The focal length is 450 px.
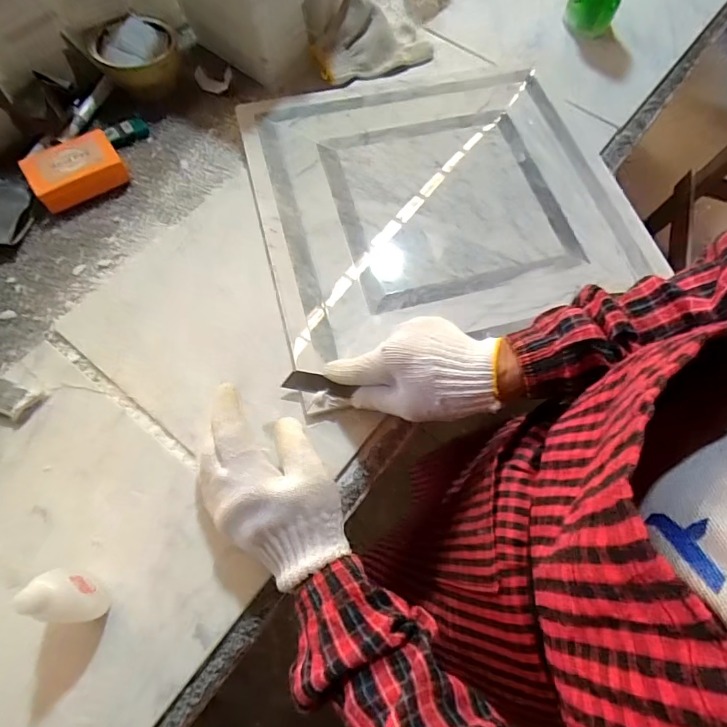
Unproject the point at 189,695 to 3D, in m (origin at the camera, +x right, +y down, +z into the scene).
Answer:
(-0.126, 0.241, 0.327)

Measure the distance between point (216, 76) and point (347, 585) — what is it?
656 millimetres

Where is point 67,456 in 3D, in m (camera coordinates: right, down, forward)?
(-0.253, 0.079, 0.386)

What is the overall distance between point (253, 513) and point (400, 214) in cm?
33.9

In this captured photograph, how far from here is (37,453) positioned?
1.265 ft

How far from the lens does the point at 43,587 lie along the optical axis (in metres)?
0.29

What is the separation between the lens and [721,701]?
109mm

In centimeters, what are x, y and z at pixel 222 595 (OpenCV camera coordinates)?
(-10.9, 17.9, 34.9)

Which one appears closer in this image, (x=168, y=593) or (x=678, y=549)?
(x=678, y=549)

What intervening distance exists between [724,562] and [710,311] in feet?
0.67

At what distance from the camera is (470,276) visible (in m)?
0.46

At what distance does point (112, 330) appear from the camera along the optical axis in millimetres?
436

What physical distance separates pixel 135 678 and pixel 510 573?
278mm

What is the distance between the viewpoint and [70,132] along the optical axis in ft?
1.76

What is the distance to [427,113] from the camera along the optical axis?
54.8 centimetres

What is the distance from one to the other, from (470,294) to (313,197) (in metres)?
0.20

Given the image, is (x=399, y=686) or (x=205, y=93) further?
(x=205, y=93)

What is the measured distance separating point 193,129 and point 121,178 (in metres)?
0.12

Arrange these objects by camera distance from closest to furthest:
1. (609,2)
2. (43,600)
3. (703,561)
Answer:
(703,561) → (43,600) → (609,2)

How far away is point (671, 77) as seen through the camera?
0.60 meters

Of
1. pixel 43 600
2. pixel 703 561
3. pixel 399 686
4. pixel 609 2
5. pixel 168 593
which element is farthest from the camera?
pixel 609 2

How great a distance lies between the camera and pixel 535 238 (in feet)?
1.57

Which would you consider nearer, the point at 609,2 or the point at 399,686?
the point at 399,686
